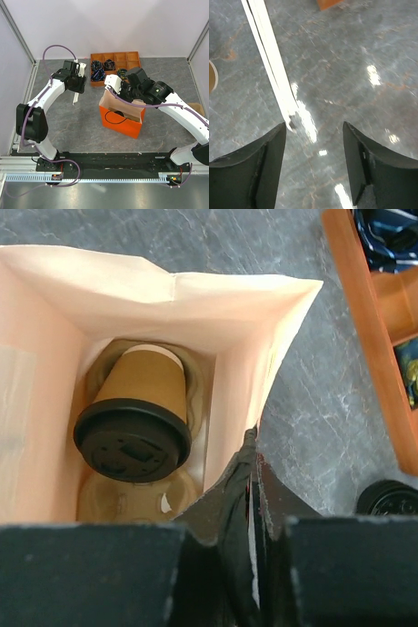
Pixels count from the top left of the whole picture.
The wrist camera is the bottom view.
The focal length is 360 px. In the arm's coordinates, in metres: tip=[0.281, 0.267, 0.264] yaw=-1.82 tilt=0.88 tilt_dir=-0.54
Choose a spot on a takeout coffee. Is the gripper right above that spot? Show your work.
Takeout coffee: at (134, 434)
Going straight down, the gripper lands at: (175, 422)
Offset right in the image ≈ -0.045 m
Offset up in the image ≈ 0.004 m
Image right, in the arm's axes = (cos(yaw), sin(yaw)) = (cos(-1.82), sin(-1.82)) = (-0.247, -0.969)
Image up, in the arm's axes = (-sin(yaw), cos(yaw)) = (0.969, -0.247)
Move = offset right × image right + offset up × image up = -0.045 × (-0.247, -0.969) + 0.004 × (0.969, -0.247) = (0.015, 0.043) m
New position = tip + move = (0.281, 0.267) + (0.015, 0.043) = (0.296, 0.310) m
Distance to move = √(0.015² + 0.043²) = 0.046 m
Lined up (within 0.02 m)? 0.046 ≥ 0.02, so no
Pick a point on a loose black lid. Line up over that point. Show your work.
Loose black lid: at (395, 501)
Going straight down, the gripper lands at: (175, 422)
Offset right in the image ≈ 0.260 m
Offset up in the image ≈ -0.102 m
Image right, in the arm's axes = (cos(yaw), sin(yaw)) = (cos(-1.82), sin(-1.82)) = (-0.247, -0.969)
Image up, in the arm's axes = (-sin(yaw), cos(yaw)) = (0.969, -0.247)
Move = offset right × image right + offset up × image up = 0.260 × (-0.247, -0.969) + (-0.102) × (0.969, -0.247) = (-0.163, -0.227) m
New position = tip + move = (0.281, 0.267) + (-0.163, -0.227) = (0.118, 0.040) m
Distance to move = √((-0.163)² + (-0.227)²) = 0.279 m
Lined up to begin with (within 0.02 m)? 0.279 ≥ 0.02, so no
